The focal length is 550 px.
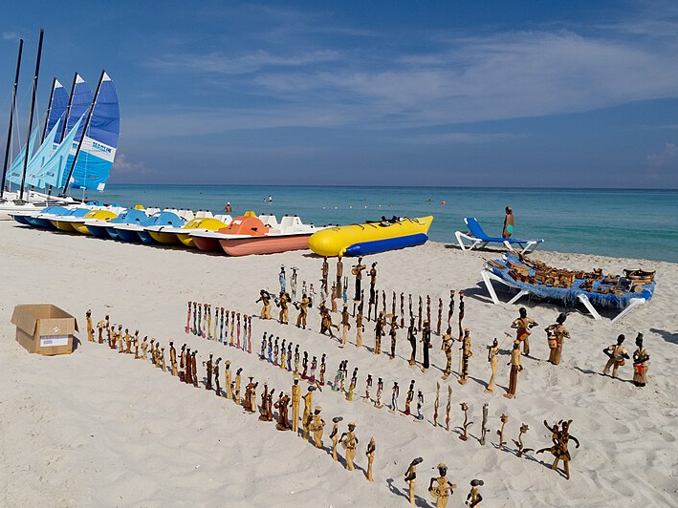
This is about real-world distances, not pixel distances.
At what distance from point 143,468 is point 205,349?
376 centimetres

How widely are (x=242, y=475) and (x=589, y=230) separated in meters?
41.5

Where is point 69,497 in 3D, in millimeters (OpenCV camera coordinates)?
(-2399, 2166, 4806)

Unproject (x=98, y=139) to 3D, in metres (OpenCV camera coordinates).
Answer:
(-16.21, -7.71, 37.03)

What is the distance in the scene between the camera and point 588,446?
6300 millimetres

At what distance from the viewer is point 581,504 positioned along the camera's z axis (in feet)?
17.1

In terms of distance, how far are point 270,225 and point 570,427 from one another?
1791 centimetres

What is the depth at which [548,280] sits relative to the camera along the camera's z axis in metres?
12.5

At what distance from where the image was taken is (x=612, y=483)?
5.56 meters

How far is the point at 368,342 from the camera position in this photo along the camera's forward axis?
31.8ft

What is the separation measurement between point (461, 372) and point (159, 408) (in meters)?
4.33

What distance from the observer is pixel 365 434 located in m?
6.35

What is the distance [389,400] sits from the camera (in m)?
7.34

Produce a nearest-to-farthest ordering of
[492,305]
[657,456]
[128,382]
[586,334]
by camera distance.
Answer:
[657,456] → [128,382] → [586,334] → [492,305]

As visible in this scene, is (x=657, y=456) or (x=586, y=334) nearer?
(x=657, y=456)

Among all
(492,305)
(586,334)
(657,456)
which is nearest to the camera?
(657,456)

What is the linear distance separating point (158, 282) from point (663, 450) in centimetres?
1193

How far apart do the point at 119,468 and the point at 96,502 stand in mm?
574

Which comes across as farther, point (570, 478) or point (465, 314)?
point (465, 314)

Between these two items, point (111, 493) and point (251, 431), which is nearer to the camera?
point (111, 493)

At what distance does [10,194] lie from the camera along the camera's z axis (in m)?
43.6

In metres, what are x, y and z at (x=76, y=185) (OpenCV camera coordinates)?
(-18.60, -4.82, 38.68)

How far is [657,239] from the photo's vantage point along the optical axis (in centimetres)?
3616
